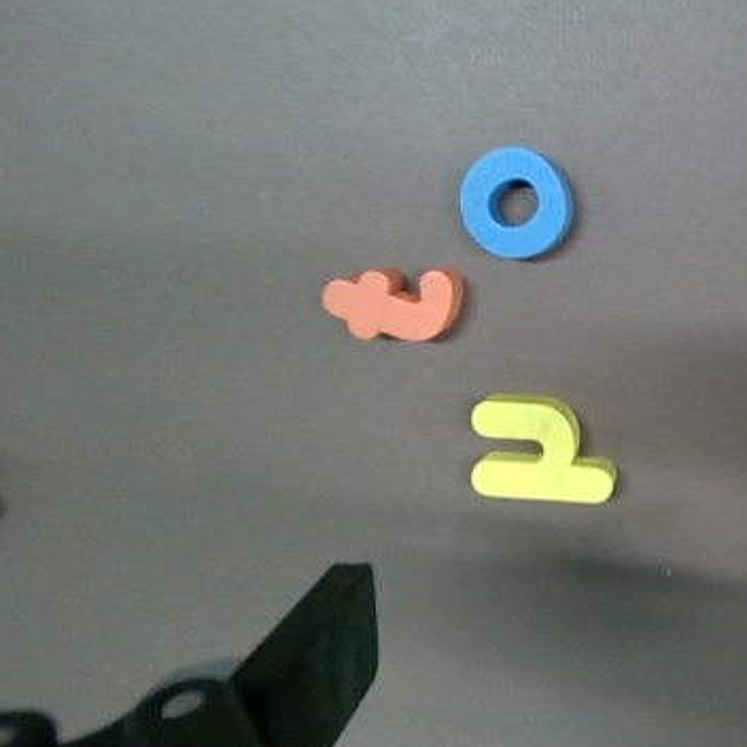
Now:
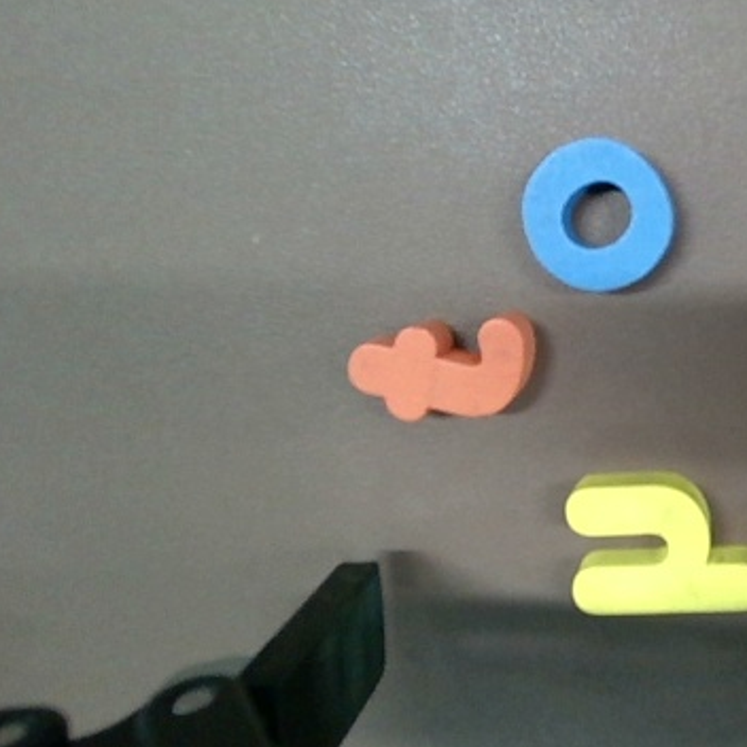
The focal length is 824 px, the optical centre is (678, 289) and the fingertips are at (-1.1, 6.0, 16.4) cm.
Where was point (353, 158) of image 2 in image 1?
[341, 141]
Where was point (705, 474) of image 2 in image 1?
[579, 401]
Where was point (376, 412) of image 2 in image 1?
[340, 331]
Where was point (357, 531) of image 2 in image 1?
[318, 421]
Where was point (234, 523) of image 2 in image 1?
[226, 406]
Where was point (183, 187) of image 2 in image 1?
[212, 150]
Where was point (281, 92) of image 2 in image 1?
[290, 86]
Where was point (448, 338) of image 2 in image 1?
[399, 281]
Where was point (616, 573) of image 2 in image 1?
[504, 467]
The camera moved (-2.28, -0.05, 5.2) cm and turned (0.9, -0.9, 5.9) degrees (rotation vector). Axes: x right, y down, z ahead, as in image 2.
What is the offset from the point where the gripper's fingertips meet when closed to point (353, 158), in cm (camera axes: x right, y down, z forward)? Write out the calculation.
Match in image 1: (341, 141)
Lens distortion: small
Without the rotation = (341, 141) rotated by (-0.9, 0.9, -5.9) degrees = (344, 190)
Parallax in y = 190 − 158 = 32 px
Pixels from centre = 190 − 289 = -99 px
Depth = (focal length × move down − pixels from centre × move ahead) ÷ parallax = (824 × (-0.05) − (-99) × 5.2) ÷ 32 = (-41.2 − (-514.8)) ÷ 32 = 473.6 ÷ 32 = 14.8 cm
Right of the camera = (x − centre x) × depth ÷ focal length = (353 − 678) × 14.8 ÷ 824 = -5.8 cm
Down from the camera = (y − centre y) × depth ÷ focal length = (158 − 289) × 14.8 ÷ 824 = -2.4 cm
Offset = (right, down, depth) − fingertips = (-5.8, -2.4, 14.8) − (-1.1, 6.0, 16.4) = (-4.7, -8.4, -1.6) cm
Between the fingers? no
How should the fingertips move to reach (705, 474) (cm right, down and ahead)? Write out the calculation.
Match in image 1: (579, 401)
Lens distortion: small
Without the rotation = (579, 401) rotated by (-0.9, 0.9, -5.9) degrees = (605, 423)
Parallax in x = 605 − 705 = -100 px
Pixels from centre = 605 − 678 = -73 px
Depth = (focal length × move right − pixels from centre × move ahead) ÷ parallax = (824 × (-2.28) − (-73) × 5.2) ÷ (-100) = (-1878.72 − (-379.6)) ÷ (-100) = -1499.12 ÷ (-100) = 15.0 cm
Right of the camera = (x − centre x) × depth ÷ focal length = (705 − 678) × 15.0 ÷ 824 = 0.5 cm
Down from the camera = (y − centre y) × depth ÷ focal length = (474 − 289) × 15.0 ÷ 824 = 3.4 cm
Offset = (right, down, depth) − fingertips = (0.5, 3.4, 15.0) − (-1.1, 6.0, 16.4) = (1.6, -2.6, -1.4) cm
Between the fingers? no
